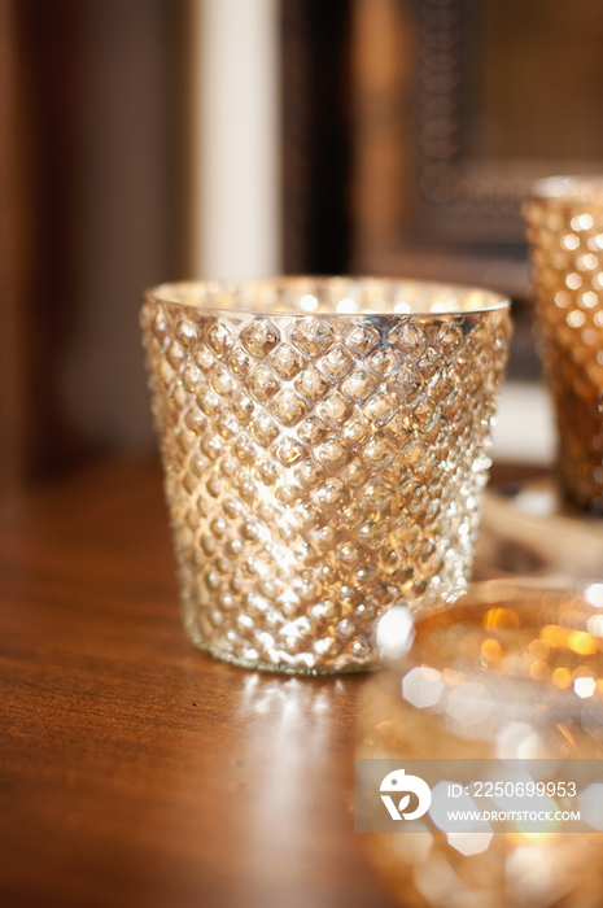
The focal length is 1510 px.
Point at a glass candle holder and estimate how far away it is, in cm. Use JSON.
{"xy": [320, 457], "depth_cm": 28.4}
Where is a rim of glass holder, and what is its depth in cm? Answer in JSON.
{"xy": [328, 298], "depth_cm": 34.9}
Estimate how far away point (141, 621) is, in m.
0.334
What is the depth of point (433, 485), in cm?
29.2
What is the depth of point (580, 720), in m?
0.237
